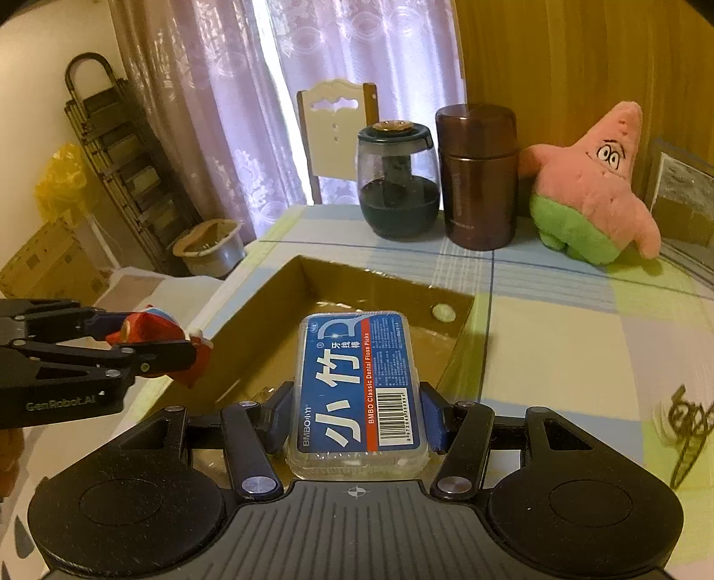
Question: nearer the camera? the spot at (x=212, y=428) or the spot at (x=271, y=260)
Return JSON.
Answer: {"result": "spot at (x=212, y=428)"}

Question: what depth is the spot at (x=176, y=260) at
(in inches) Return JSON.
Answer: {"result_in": 71.5}

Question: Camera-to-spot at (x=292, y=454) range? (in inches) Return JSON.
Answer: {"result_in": 4.1}

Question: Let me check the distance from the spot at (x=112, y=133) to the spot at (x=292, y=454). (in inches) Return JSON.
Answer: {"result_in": 85.7}

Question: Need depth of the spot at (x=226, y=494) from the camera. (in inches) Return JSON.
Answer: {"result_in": 2.2}

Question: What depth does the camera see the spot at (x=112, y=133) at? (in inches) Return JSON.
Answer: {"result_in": 53.8}

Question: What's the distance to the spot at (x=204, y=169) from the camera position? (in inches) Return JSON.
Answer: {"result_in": 66.4}

